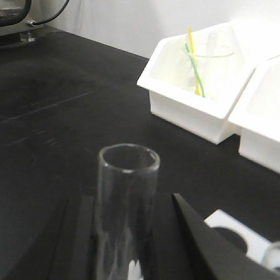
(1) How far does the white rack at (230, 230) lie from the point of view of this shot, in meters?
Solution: roughly 0.335 meters
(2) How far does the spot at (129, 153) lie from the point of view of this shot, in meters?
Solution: roughly 0.108 meters
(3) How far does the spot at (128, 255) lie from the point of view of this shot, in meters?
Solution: roughly 0.098 meters
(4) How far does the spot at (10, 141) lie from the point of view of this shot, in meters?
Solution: roughly 0.456 meters
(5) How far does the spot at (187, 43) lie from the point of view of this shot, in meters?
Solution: roughly 0.508 meters
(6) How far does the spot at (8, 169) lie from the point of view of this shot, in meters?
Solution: roughly 0.399 meters
